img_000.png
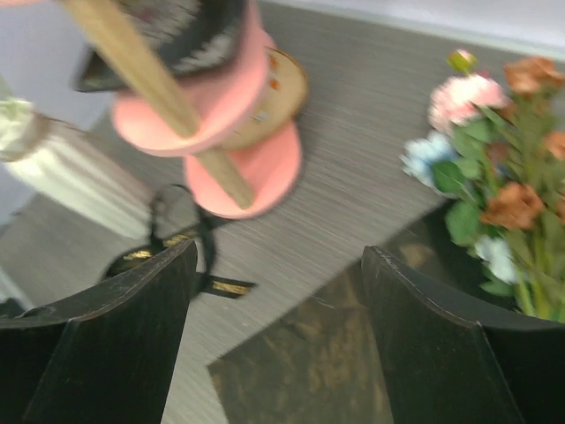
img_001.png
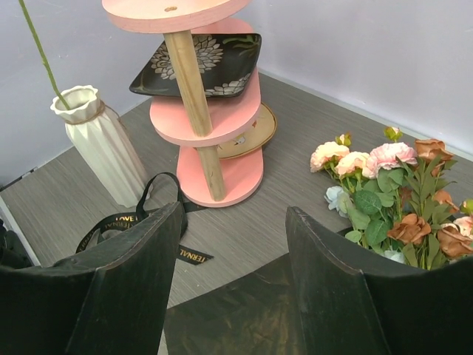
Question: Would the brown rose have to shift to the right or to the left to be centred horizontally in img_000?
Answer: left

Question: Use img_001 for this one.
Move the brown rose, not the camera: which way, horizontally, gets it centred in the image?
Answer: left

